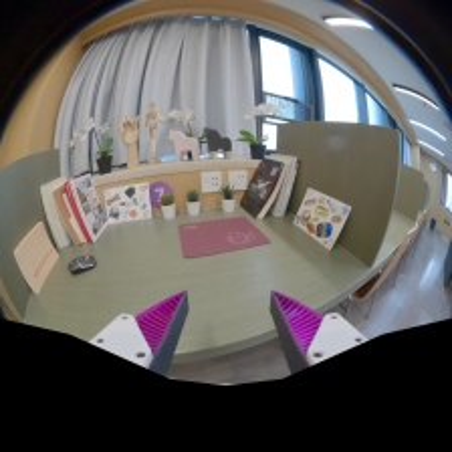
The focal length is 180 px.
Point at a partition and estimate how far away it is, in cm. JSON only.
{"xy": [333, 162], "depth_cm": 46.5}
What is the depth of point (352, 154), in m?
0.388
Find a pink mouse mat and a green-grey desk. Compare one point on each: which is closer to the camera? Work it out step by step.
Pink mouse mat: pixel (222, 237), depth ≈ 56.0 cm
Green-grey desk: pixel (202, 283), depth ≈ 37.8 cm
Compare the depths: 37.8 < 56.0
Closer to the camera: green-grey desk
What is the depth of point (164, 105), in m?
0.850
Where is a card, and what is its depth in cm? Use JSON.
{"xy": [323, 216], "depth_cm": 52.3}
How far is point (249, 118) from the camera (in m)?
0.722
